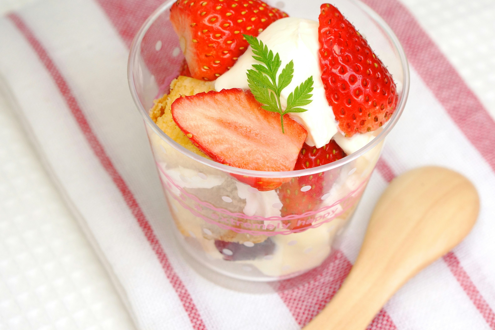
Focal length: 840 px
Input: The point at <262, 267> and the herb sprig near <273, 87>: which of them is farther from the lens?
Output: point at <262, 267>
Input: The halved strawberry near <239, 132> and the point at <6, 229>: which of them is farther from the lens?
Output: point at <6, 229>
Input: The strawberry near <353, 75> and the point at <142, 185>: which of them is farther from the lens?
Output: point at <142, 185>
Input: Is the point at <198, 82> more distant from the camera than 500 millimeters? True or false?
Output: False
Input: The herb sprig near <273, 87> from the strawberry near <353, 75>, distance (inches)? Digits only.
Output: 0.8
